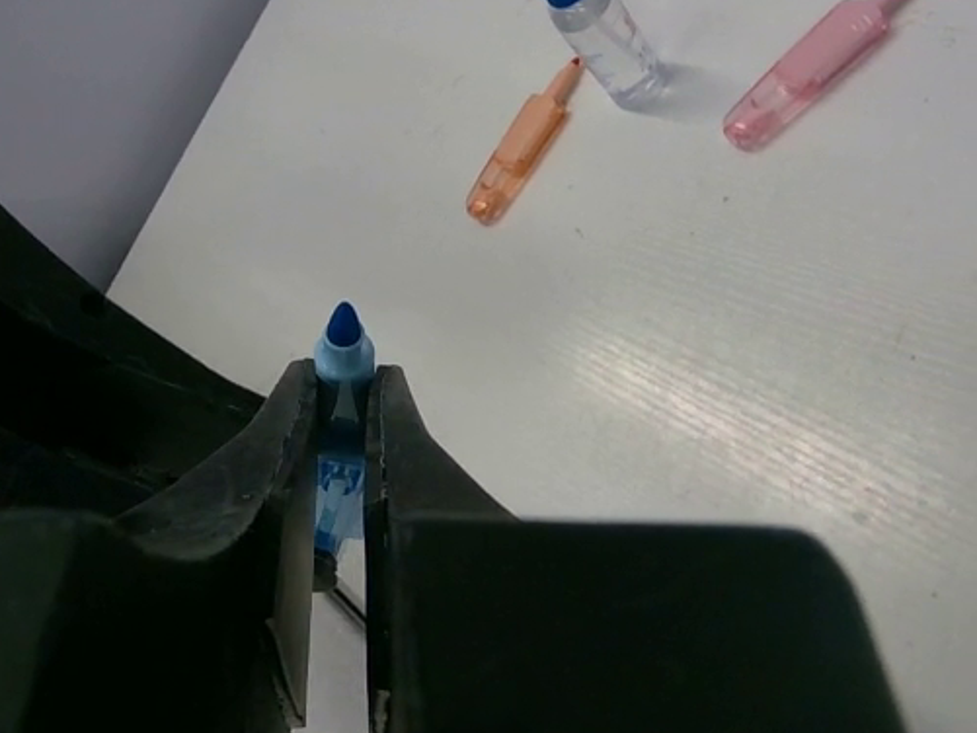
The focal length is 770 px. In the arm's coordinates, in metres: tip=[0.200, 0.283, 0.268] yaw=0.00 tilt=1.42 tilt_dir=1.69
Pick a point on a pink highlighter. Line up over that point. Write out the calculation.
Pink highlighter: at (853, 28)
Where the gripper would land: (744, 555)
Gap right in the picture ≈ 0.105 m
Gap up in the picture ≈ 0.224 m
Picture right, in the arm's axes = (cos(yaw), sin(yaw)) = (cos(0.00), sin(0.00)) = (1.000, 0.000)
Picture up, in the arm's axes = (-sin(yaw), cos(yaw)) = (0.000, 1.000)
Move = gap right × picture right + gap up × picture up = 0.105 × (1.000, 0.000) + 0.224 × (0.000, 1.000) = (0.105, 0.224) m
Target = tip + move = (0.200, 0.283) + (0.105, 0.224) = (0.305, 0.507) m
Length of the move = √(0.105² + 0.224²) = 0.247 m
Lined up before the move (within 0.02 m)? 0.247 ≥ 0.02, so no
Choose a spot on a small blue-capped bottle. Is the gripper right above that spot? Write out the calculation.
Small blue-capped bottle: at (591, 18)
Where the gripper would land: (744, 555)
Gap right in the picture ≈ 0.007 m (measured in the arm's xy plane; from this camera angle, the point appears left of the landing spot)
Gap up in the picture ≈ 0.237 m
Picture right, in the arm's axes = (cos(yaw), sin(yaw)) = (cos(0.00), sin(0.00)) = (1.000, 0.000)
Picture up, in the arm's axes = (-sin(yaw), cos(yaw)) = (0.000, 1.000)
Move = gap right × picture right + gap up × picture up = 0.007 × (1.000, 0.000) + 0.237 × (0.000, 1.000) = (0.007, 0.237) m
Target = tip + move = (0.200, 0.283) + (0.007, 0.237) = (0.207, 0.520) m
Length of the move = √(0.007² + 0.237²) = 0.237 m
Lined up (within 0.02 m)? 0.237 ≥ 0.02, so no
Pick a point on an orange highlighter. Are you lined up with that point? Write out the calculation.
Orange highlighter: at (537, 125)
Where the gripper would land: (744, 555)
Gap right in the picture ≈ -0.057 m
Gap up in the picture ≈ 0.247 m
Picture right, in the arm's axes = (cos(yaw), sin(yaw)) = (cos(0.00), sin(0.00)) = (1.000, 0.000)
Picture up, in the arm's axes = (-sin(yaw), cos(yaw)) = (0.000, 1.000)
Move = gap right × picture right + gap up × picture up = -0.057 × (1.000, 0.000) + 0.247 × (0.000, 1.000) = (-0.057, 0.247) m
Target = tip + move = (0.200, 0.283) + (-0.057, 0.247) = (0.143, 0.530) m
Length of the move = √((-0.057)² + 0.247²) = 0.253 m
Lined up (within 0.02 m)? 0.253 ≥ 0.02, so no
